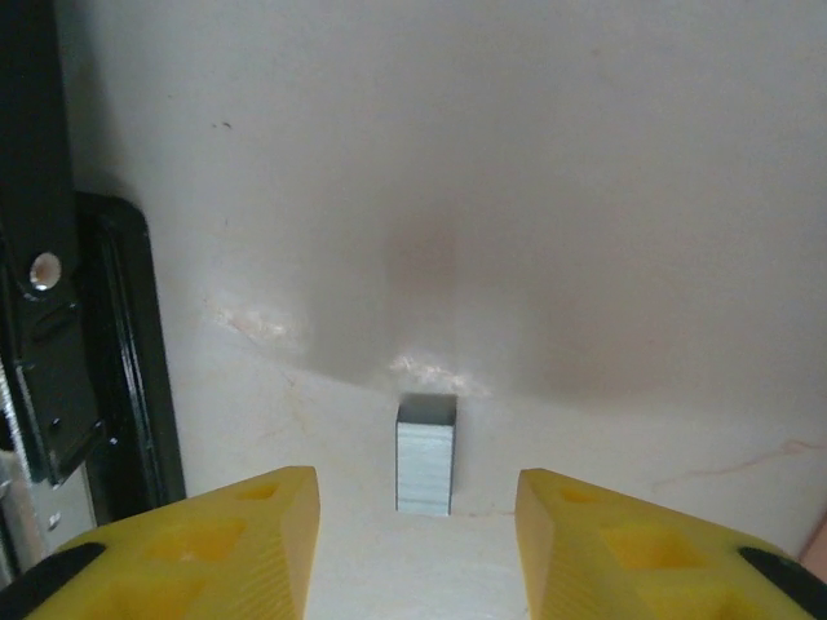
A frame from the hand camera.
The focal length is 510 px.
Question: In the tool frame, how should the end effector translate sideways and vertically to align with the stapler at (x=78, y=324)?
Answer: left: 62 millimeters; up: 28 millimeters

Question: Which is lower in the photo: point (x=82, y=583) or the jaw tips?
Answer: point (x=82, y=583)

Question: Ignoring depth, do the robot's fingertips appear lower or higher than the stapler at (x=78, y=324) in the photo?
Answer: lower

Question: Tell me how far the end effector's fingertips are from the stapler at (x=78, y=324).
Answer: 70 millimeters

